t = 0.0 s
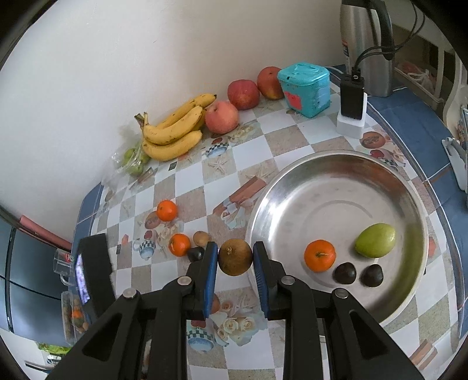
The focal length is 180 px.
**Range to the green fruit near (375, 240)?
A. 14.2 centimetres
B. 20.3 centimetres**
A.

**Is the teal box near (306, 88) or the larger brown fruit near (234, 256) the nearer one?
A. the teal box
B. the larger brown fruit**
B.

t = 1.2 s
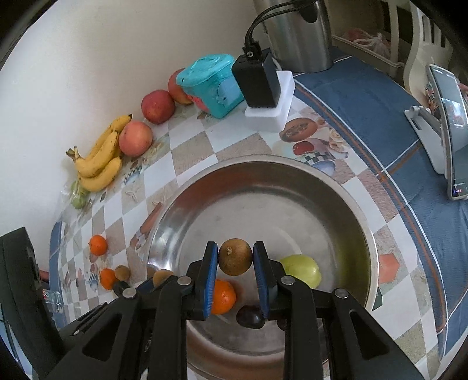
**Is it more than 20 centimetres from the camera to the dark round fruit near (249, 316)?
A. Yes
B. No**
B.

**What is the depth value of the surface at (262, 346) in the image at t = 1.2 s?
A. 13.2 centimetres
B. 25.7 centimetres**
A.

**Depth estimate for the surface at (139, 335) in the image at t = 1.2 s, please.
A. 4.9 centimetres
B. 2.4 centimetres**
A.

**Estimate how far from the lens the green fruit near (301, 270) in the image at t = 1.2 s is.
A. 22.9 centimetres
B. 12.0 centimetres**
B.

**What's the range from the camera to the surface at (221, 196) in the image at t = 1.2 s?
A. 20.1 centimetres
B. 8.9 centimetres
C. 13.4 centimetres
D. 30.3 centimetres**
A.

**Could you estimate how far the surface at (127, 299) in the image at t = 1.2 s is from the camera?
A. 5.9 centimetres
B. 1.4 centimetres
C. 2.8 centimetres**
A.

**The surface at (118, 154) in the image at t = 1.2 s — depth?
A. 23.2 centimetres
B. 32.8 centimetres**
B.

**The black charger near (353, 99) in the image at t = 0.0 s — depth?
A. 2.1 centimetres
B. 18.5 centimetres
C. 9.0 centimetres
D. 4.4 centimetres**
B.

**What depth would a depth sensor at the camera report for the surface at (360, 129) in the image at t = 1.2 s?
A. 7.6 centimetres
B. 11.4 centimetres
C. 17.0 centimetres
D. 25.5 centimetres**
C.

